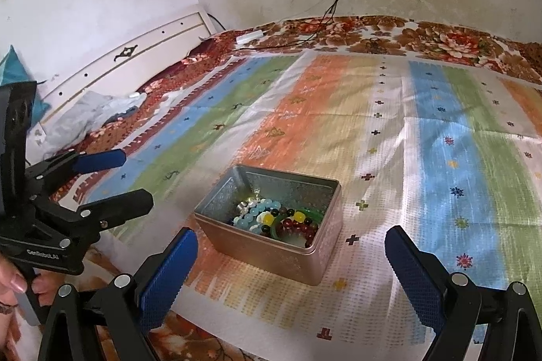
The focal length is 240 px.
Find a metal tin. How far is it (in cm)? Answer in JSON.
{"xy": [303, 191], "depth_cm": 27.5}
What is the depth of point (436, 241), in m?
0.240
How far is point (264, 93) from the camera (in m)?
0.611
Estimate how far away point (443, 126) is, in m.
0.394
